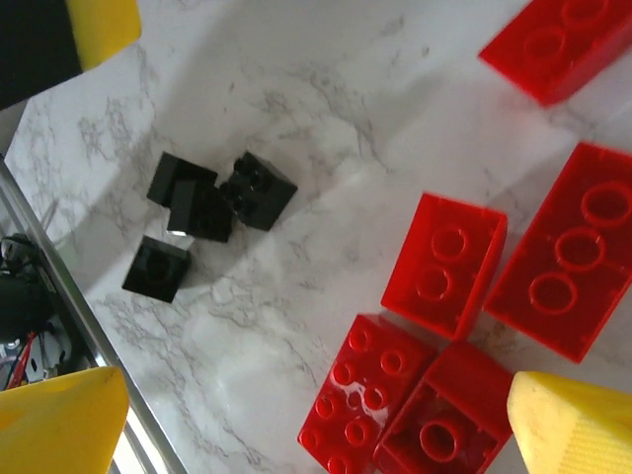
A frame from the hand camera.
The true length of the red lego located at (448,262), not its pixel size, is 47 mm.
